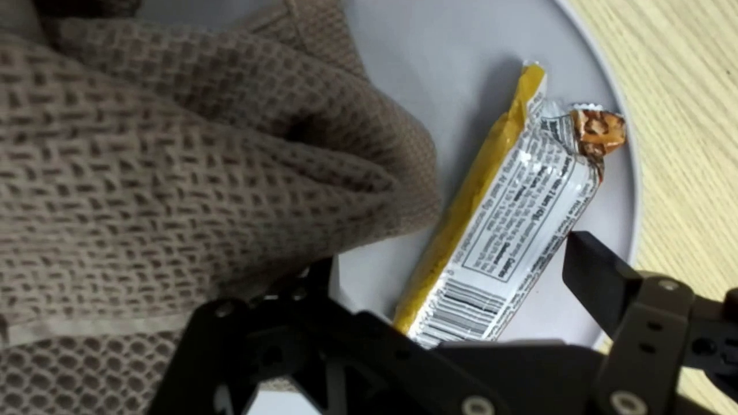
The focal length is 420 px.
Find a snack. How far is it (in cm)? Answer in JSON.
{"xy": [534, 177], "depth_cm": 14.0}
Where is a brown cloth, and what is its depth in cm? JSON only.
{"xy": [214, 159], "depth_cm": 10.3}
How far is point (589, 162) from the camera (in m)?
0.143
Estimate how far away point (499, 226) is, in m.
0.145
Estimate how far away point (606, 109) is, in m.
0.154
